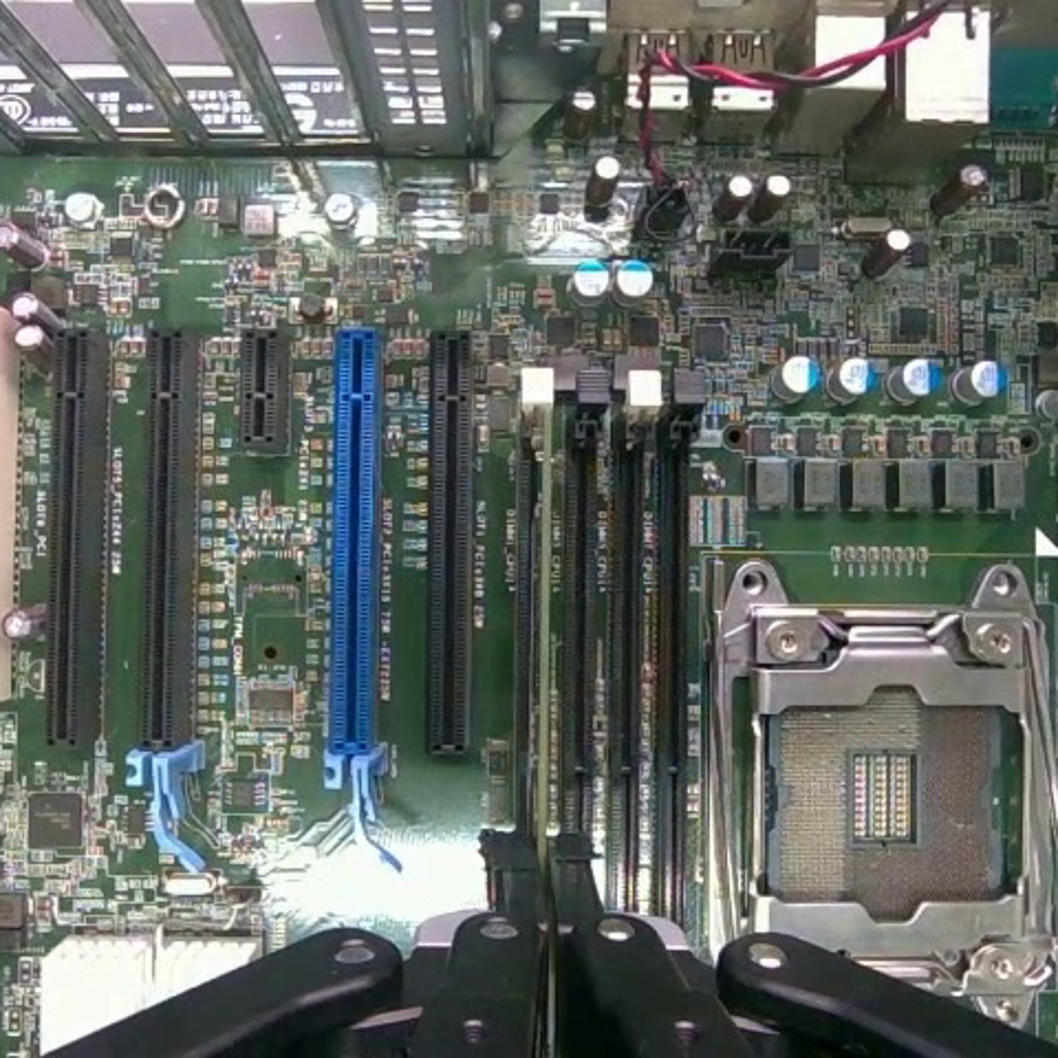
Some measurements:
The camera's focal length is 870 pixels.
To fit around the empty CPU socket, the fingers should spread 4.5 cm.
